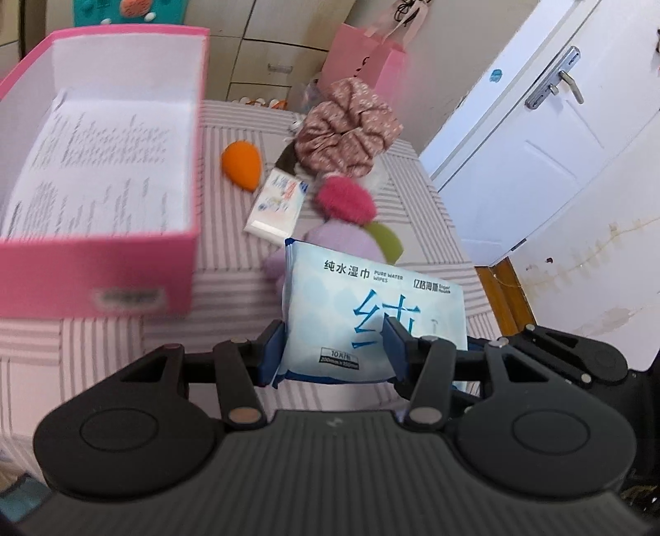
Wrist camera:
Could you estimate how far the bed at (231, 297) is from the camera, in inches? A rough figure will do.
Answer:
9 inches
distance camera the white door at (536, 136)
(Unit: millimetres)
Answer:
690 millimetres
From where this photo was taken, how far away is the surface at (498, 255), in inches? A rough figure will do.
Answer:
56 inches
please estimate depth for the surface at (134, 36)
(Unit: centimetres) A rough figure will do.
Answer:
22 centimetres
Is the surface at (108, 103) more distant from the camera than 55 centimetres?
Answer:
No
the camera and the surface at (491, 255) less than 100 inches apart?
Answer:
Yes
